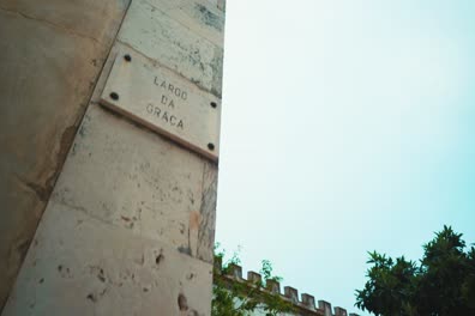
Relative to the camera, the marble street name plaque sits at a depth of 1.75 meters.
